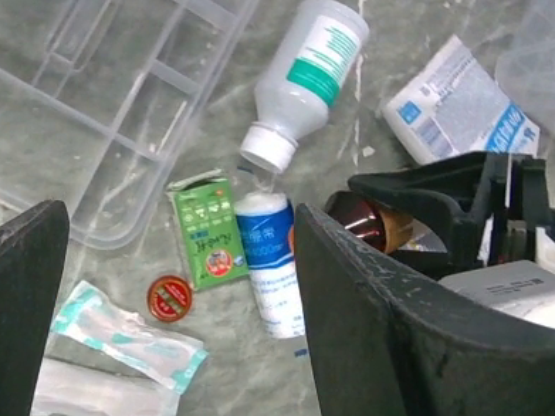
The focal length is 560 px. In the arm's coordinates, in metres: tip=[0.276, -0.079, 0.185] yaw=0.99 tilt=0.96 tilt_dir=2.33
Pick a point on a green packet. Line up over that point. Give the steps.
Green packet: pixel (200, 198)
Where the gripper would land: (112, 198)
Gap right in the image: about 0.045 m
Gap up in the image: about 0.000 m
Image right, in the arm's axes = (cos(yaw), sin(yaw)) = (cos(0.99), sin(0.99)) = (0.549, 0.836)
Image up, in the arm's axes = (-sin(yaw), cos(yaw)) = (-0.836, 0.549)
Move = gap right * image right + gap up * image up = 0.045 * (0.549, 0.836) + 0.000 * (-0.836, 0.549) = (0.025, 0.038) m
New position = tip + move = (0.276, -0.079) + (0.025, 0.038) = (0.301, -0.041) m
Distance to move = sqrt(0.025^2 + 0.038^2) = 0.045 m
Lined up before the move (within 0.02 m)? 0.045 >= 0.02, so no
